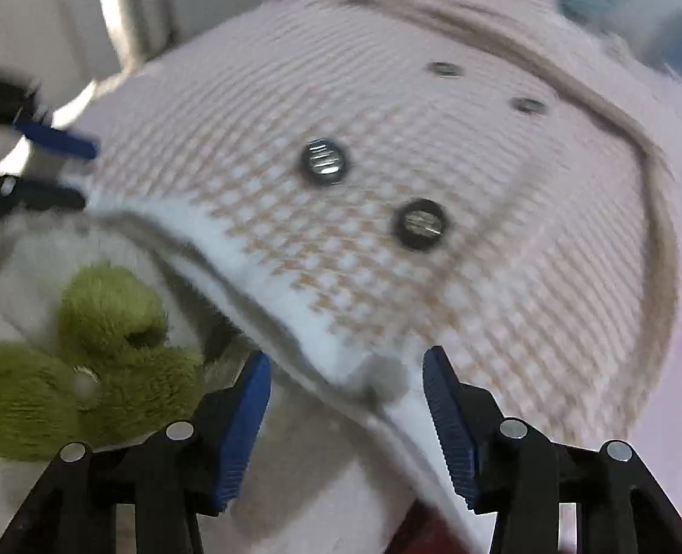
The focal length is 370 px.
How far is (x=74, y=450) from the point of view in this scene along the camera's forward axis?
63 mm

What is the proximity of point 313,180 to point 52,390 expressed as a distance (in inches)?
6.26

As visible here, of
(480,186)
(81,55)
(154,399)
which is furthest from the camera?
(81,55)

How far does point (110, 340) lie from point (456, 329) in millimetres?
144

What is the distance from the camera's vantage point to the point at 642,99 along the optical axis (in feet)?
0.905

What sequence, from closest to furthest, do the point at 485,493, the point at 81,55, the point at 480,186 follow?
the point at 485,493 → the point at 480,186 → the point at 81,55

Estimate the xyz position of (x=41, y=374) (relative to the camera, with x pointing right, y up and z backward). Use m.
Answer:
(-0.121, -0.040, -0.110)

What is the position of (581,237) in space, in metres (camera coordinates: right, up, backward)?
(0.141, 0.023, -0.185)

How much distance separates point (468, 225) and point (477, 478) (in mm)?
137

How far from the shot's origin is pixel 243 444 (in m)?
0.084

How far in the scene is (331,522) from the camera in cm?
14.0

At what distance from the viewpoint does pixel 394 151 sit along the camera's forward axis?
0.654 ft

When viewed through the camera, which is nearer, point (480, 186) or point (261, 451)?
point (261, 451)

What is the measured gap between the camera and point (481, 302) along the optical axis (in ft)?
0.510

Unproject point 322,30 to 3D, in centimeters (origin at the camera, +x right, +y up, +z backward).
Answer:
(-1.7, 21.1, -26.9)

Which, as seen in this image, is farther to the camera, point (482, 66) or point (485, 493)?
point (482, 66)

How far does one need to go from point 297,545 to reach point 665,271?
0.257 metres

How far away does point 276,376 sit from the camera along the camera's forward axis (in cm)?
16.6

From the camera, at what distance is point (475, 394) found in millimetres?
86

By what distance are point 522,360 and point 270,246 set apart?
0.123m

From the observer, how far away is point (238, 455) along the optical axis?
8.0 cm

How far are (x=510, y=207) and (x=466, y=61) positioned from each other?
17.1 cm

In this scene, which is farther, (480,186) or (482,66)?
(482,66)
